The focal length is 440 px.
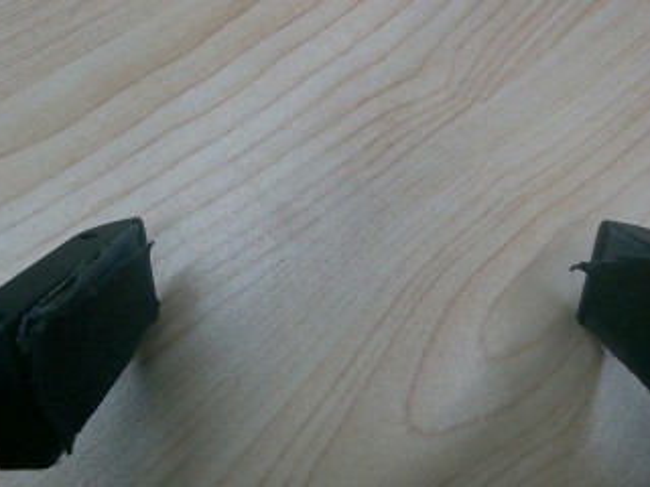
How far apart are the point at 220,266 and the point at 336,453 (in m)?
0.05

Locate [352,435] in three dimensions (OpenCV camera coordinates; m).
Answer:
(0.006, 0.042, 0.095)

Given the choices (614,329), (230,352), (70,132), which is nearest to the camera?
(614,329)

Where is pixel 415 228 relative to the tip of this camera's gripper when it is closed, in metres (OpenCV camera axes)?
(0.011, -0.006, 0.002)

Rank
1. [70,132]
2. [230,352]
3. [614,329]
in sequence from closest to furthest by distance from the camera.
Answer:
[614,329] < [230,352] < [70,132]

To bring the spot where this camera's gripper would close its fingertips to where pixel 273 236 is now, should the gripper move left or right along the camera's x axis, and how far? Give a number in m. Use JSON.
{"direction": "left", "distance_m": 0.025}

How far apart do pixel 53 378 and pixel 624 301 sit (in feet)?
0.30

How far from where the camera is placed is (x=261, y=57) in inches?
5.26

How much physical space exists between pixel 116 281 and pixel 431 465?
73 millimetres

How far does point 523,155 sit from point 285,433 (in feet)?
0.31

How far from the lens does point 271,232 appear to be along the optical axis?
0.11m

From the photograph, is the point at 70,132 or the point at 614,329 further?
the point at 70,132

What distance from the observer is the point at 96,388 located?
7.1 centimetres

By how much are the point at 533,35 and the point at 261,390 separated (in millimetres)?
131

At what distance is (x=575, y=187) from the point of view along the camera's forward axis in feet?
0.38

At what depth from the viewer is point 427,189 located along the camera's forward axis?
0.384 feet

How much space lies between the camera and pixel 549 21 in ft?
0.45

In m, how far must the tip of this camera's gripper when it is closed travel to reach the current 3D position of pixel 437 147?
0.04

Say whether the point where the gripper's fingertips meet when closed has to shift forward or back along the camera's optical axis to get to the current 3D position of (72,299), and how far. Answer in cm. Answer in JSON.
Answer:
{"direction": "back", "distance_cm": 4.7}

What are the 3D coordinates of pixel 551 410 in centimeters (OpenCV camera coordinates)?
(5.1, 3.7, 9.7)

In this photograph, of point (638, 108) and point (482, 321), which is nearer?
point (482, 321)

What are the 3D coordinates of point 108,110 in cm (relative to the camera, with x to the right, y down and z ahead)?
(-6.2, -3.8, 12.7)

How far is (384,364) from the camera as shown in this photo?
0.331 ft

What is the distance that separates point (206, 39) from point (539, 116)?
0.10 meters

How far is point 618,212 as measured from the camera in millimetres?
114

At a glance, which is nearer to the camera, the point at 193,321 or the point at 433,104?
the point at 193,321

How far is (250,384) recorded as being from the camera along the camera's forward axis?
9.9 centimetres
